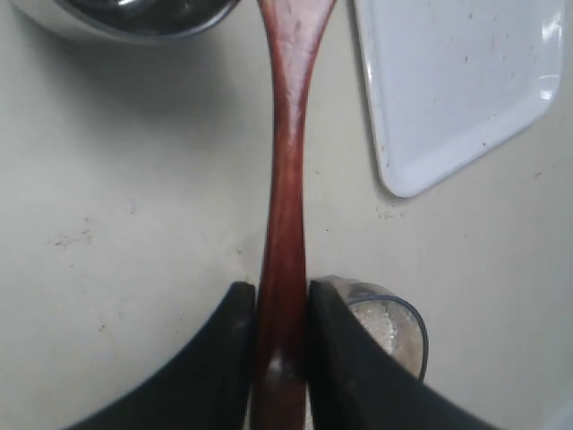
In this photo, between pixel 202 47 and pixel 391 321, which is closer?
pixel 202 47

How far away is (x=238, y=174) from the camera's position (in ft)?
0.767

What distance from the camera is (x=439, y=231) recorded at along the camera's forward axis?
1.153 ft

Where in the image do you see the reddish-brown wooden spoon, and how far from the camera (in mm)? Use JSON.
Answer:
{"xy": [285, 171], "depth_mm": 105}

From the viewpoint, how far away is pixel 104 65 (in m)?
0.183

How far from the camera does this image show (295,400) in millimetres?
102

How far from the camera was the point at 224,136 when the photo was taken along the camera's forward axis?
222mm

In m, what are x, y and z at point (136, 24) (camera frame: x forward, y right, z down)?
(0.166, -0.056, -0.064)

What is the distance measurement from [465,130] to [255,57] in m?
0.181

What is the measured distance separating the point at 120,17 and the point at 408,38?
0.168 m

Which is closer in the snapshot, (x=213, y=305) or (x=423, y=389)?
(x=423, y=389)

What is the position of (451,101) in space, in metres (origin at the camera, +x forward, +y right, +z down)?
(0.305, 0.114, -0.066)

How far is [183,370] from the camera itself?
2.94 inches

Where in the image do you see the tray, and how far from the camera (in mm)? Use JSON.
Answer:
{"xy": [457, 81], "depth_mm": 302}

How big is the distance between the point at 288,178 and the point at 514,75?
0.983 ft

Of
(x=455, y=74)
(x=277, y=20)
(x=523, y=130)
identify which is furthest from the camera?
(x=523, y=130)

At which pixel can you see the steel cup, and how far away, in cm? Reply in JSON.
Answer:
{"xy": [135, 13], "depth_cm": 17.4}

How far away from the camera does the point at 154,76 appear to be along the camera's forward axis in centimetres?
19.4

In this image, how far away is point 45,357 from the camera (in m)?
0.208

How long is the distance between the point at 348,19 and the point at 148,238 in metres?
0.156
